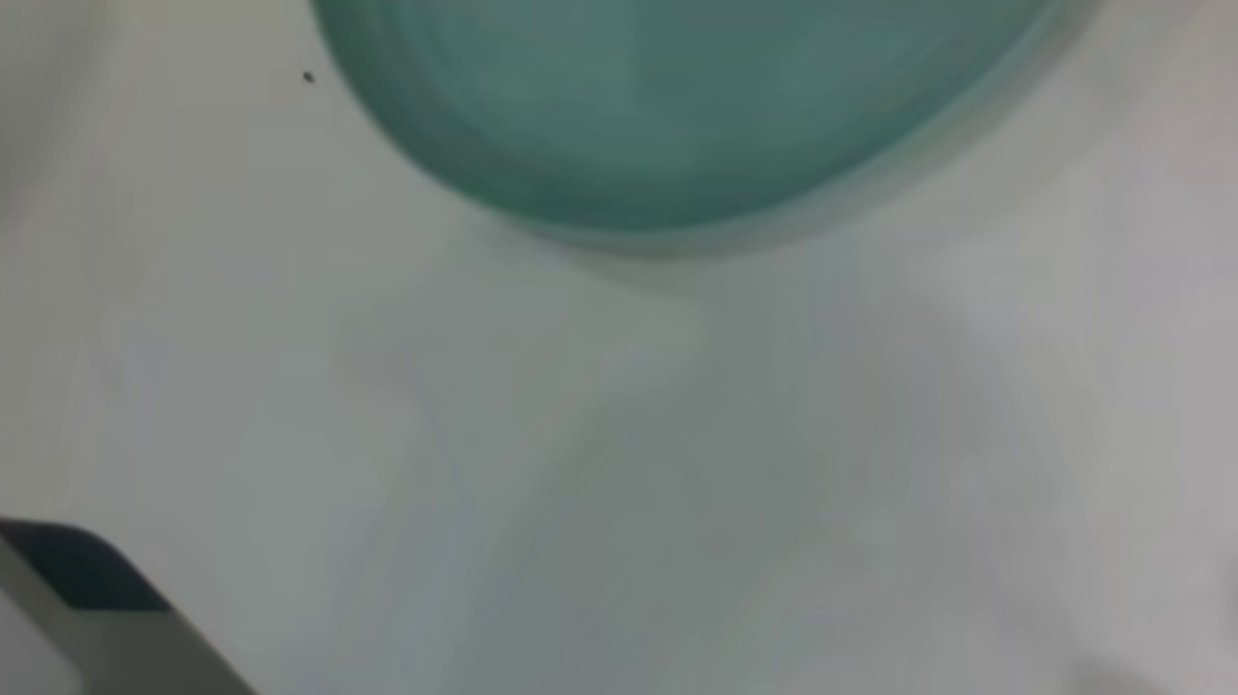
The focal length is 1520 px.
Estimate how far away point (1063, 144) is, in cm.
30.9
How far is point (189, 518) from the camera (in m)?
0.401
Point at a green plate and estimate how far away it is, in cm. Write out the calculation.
Location: (606, 48)
Opposite edges: (332, 48), (1023, 48)
Span in the image = 1023 − 332 = 691 px
True span ≈ 15.5 cm
Depth = focal length × true span ÷ span in the image = 1520 × 15.5 ÷ 691 = 34.1 cm
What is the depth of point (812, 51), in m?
0.333
